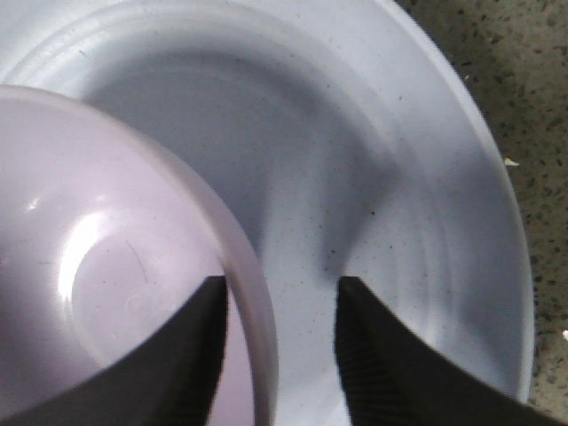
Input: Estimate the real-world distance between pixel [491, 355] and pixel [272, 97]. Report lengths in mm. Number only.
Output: 98
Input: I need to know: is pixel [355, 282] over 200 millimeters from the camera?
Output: no
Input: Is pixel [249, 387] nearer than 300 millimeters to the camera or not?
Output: yes
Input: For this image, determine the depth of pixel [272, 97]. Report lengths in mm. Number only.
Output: 143
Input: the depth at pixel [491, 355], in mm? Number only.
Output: 118
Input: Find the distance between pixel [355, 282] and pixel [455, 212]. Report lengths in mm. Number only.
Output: 35
